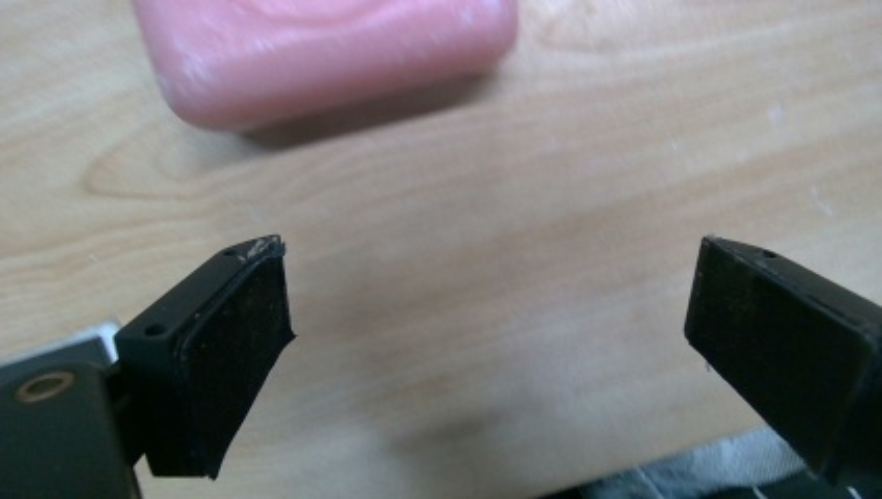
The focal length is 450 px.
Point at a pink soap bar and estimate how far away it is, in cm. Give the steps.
Position in the image: (261, 61)
Endpoints: (152, 64), (494, 64)
Size in the image = 494 - 152 = 342 px
Real size ≈ 7.0 cm
Distance = focal length * real size / size in the image = 450 * 7.0 / 342 = 9.2 cm
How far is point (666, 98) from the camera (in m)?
0.121
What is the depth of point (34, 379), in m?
0.060
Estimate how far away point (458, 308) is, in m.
0.126
